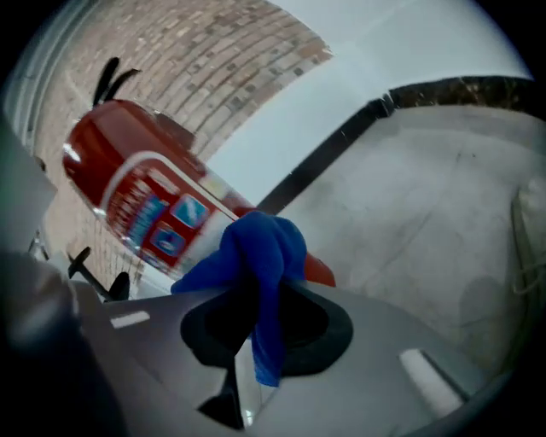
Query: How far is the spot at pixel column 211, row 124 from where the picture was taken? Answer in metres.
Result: 0.387m
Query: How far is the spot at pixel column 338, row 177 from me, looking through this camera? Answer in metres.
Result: 0.469m
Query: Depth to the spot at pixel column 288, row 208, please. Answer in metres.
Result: 0.503m
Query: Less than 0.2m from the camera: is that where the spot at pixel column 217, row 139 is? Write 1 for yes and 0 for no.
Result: 0
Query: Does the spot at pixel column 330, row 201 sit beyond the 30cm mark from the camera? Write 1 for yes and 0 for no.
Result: 1
